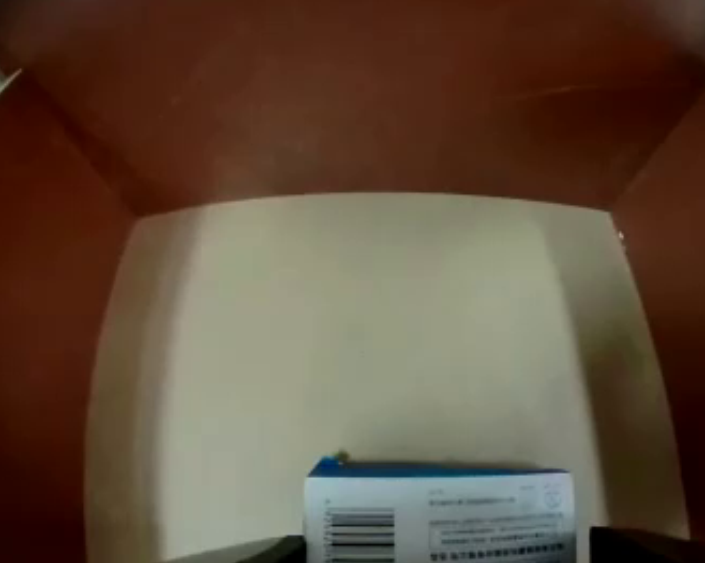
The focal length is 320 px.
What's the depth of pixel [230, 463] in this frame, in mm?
Roughly 129 mm from the viewpoint.
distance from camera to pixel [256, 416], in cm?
Somewhere near 13.9 cm.
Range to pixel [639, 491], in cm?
Close to 8.6 cm.
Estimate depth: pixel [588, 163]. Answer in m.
Estimated at 0.143 m.
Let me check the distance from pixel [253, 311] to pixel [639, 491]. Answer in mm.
It comes to 209 mm.
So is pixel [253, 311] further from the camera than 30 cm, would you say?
no
